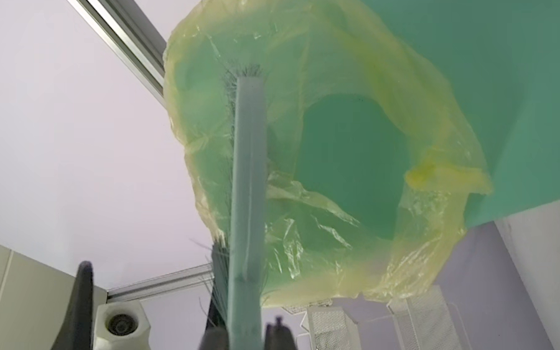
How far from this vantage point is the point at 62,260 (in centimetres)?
93.7

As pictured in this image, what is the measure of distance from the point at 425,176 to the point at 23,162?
63.1cm

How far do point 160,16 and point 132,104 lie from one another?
0.14 metres

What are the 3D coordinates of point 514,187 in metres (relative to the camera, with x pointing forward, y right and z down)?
(0.276, 0.143, 0.005)

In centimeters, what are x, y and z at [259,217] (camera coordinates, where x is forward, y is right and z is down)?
(11.8, -0.6, 1.0)

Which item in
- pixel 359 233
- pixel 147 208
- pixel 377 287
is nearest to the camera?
pixel 359 233

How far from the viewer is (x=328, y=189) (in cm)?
25.0

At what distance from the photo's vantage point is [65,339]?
195 mm

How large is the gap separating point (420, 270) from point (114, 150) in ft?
1.66

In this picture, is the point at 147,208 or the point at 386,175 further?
the point at 147,208

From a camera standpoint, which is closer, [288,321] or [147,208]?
[147,208]

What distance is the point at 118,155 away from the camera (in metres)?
0.65

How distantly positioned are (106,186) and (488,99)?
2.093 feet

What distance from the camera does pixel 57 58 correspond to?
481mm

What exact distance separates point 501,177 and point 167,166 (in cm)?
53.1

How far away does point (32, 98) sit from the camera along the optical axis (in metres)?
0.53

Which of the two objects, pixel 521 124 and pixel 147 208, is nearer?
pixel 521 124

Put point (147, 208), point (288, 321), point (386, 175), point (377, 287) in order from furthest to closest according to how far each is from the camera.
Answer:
point (288, 321)
point (147, 208)
point (377, 287)
point (386, 175)

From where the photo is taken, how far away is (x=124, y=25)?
1.458ft

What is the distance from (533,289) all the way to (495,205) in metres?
0.54

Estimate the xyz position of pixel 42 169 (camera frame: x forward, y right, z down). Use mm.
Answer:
(661, -388, -10)

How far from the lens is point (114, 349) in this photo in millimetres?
281

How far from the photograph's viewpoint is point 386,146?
0.807ft
